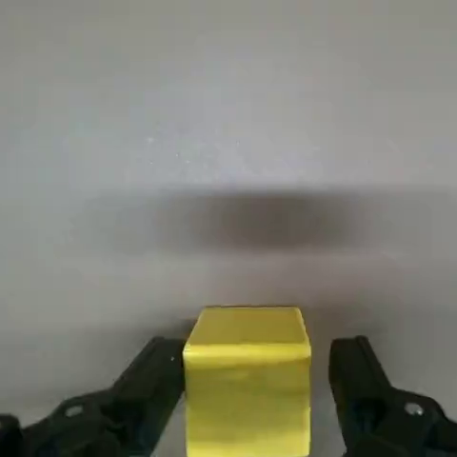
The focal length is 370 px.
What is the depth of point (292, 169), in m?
0.176
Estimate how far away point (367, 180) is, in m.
0.178
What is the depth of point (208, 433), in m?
0.129
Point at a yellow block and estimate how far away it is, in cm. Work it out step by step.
Position in the image: (247, 356)
Edge pixels: (186, 381), (308, 381)
Apparent span = 308 - 186 = 122 px
True span ≈ 4.3 cm
Depth = focal length × true span / apparent span = 370 × 4.3 / 122 = 13.0 cm
